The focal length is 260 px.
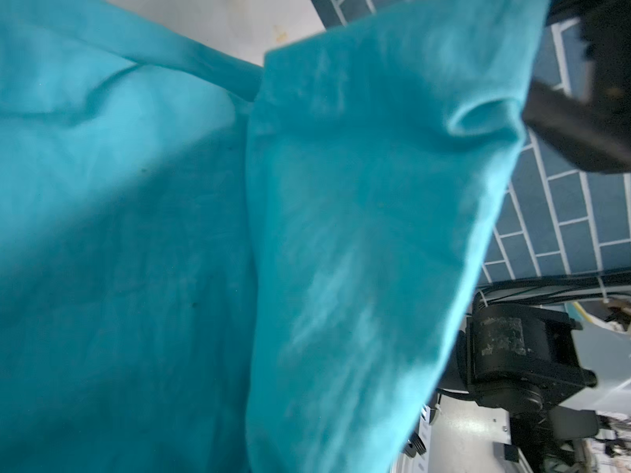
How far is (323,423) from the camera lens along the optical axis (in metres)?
0.084

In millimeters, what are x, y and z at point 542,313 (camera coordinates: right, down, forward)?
(211, 68, 262)

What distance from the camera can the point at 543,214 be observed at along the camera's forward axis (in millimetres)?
483

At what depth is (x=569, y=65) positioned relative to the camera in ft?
1.163

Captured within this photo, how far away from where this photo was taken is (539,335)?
0.829 feet

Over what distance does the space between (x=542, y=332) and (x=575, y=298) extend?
408 millimetres

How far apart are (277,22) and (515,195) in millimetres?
446

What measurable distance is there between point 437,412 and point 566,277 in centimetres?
39.3

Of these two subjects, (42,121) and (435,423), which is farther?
(435,423)

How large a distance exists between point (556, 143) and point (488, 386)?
0.272 m

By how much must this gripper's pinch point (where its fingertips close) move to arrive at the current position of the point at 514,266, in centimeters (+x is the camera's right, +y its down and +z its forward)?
(41.2, 0.5, 48.2)

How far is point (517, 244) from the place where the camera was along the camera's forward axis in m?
0.539

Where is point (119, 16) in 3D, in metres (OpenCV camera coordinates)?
(-0.093, -0.097, 0.122)

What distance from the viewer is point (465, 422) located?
460 mm

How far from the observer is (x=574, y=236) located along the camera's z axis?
490mm

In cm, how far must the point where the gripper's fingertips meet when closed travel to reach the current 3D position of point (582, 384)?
26.2

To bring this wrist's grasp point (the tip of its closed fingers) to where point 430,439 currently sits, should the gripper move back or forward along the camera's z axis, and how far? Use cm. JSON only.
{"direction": "forward", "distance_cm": 24.2}

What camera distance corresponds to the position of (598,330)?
24.7 cm

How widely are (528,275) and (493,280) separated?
0.061 meters

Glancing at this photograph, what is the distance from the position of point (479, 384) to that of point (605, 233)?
39.1 centimetres

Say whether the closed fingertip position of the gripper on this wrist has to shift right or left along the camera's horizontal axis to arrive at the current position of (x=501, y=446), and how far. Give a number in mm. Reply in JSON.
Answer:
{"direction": "right", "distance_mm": 415}

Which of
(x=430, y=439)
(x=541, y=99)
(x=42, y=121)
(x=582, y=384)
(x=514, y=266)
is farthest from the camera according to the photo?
(x=514, y=266)

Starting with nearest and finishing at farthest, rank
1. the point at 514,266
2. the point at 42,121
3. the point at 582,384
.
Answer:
the point at 42,121 < the point at 582,384 < the point at 514,266

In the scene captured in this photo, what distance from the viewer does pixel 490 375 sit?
25.8cm

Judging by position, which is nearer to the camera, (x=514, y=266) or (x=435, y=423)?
(x=435, y=423)

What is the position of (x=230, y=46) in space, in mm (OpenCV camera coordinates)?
(-72, -148, 222)
